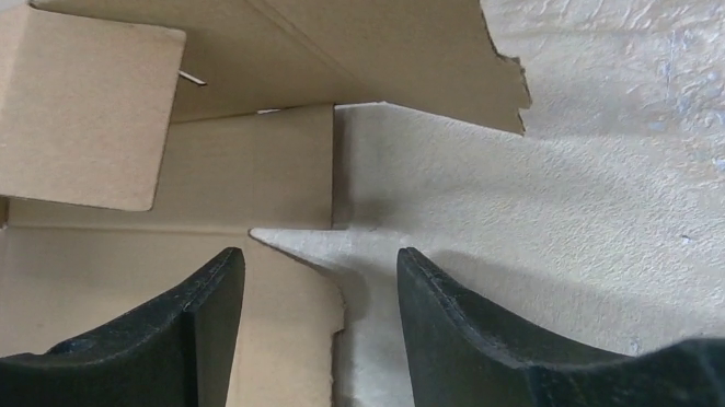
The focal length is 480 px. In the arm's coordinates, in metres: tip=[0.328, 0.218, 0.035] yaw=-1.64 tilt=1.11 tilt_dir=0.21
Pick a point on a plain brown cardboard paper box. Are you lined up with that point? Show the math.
Plain brown cardboard paper box: at (30, 113)
Spot straight below the gripper: (351, 259)
Gap right in the image ≈ -0.034 m
Gap up in the image ≈ 0.032 m
Image right, in the arm's axes = (cos(yaw), sin(yaw)) = (cos(-1.64), sin(-1.64)) = (-0.069, -0.998)
Image up, in the arm's axes = (-sin(yaw), cos(yaw)) = (0.998, -0.069)
Move = gap right × image right + gap up × image up = -0.034 × (-0.069, -0.998) + 0.032 × (0.998, -0.069) = (0.034, 0.032) m
Goal = tip + move = (0.328, 0.218) + (0.034, 0.032) = (0.362, 0.250) m
Distance to move = √(0.034² + 0.032²) = 0.047 m
Lined up (within 0.02 m)? 0.047 ≥ 0.02, so no
